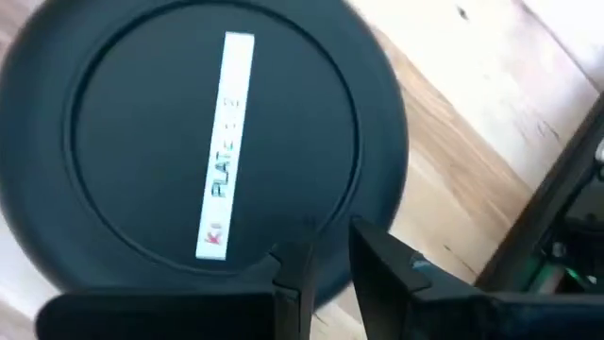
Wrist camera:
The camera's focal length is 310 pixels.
> depth from camera for the point at column 108, row 144
[A] 0.05 m
[B] 0.13 m
[C] 0.08 m
B
> Give an estimate of the distance between the point at column 294, row 185 and the point at column 367, row 268.
[A] 0.03 m
[B] 0.06 m
[C] 0.13 m
B
> Let me know how far beyond the point at column 39, row 116 the point at column 404, row 235 sits along the viewing direction.
[A] 0.12 m
[B] 0.05 m
B
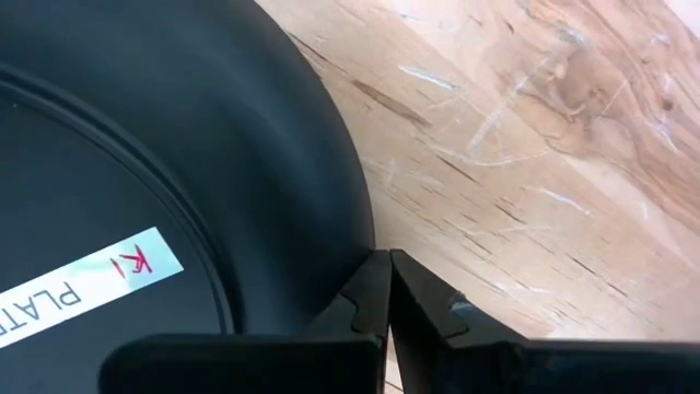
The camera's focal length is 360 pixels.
> depth from camera for the point at column 106, row 245
[A] 0.11 m
[B] 0.19 m
A
> Give an estimate of the distance between the point at column 431, row 26 and the point at column 114, row 264.
[A] 0.12 m
[B] 0.06 m
A
